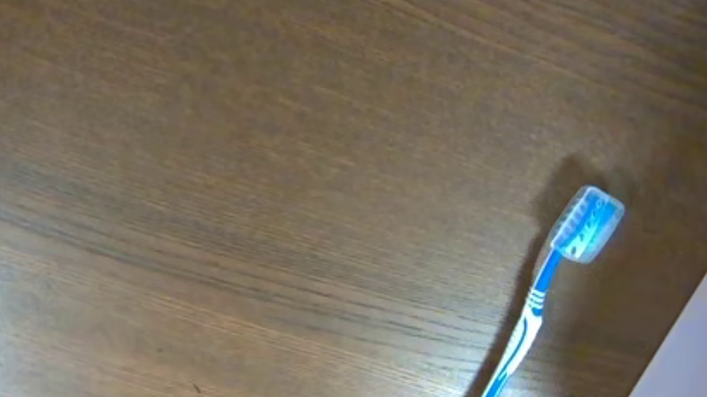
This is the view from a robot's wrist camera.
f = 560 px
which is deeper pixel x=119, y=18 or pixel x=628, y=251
Pixel x=628, y=251.
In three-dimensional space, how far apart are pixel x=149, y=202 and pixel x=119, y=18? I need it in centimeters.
9.1 centimeters.
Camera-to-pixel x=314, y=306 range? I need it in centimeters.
30.6 centimeters.
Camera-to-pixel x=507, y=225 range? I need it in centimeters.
30.5 centimeters.
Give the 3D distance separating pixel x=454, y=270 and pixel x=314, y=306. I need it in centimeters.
7.8 centimeters.
